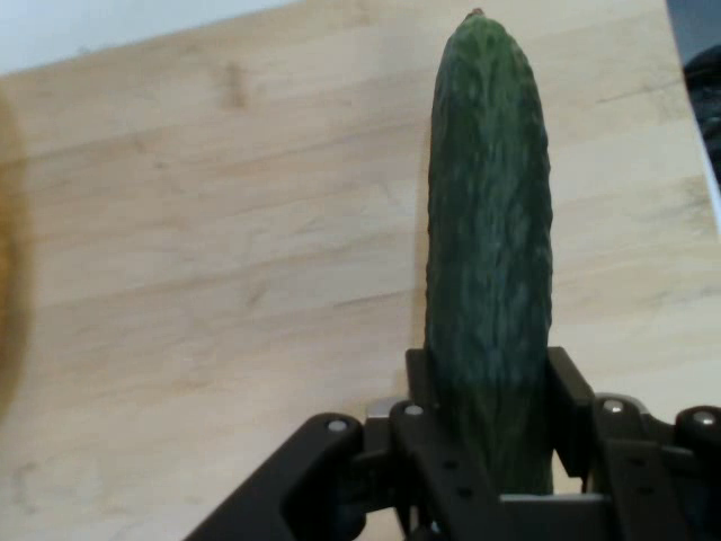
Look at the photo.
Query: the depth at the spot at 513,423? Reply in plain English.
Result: Its depth is about 0.157m.
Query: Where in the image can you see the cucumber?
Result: 490,294
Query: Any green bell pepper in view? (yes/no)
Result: No
